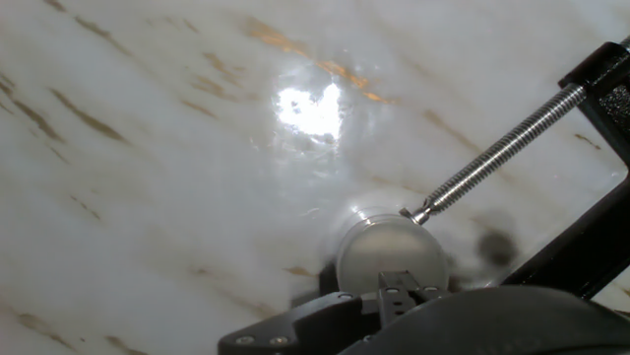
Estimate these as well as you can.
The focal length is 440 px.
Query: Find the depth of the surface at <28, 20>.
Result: 343 mm.
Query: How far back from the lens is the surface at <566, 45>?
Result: 334 mm.
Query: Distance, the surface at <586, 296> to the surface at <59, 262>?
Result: 392 mm.
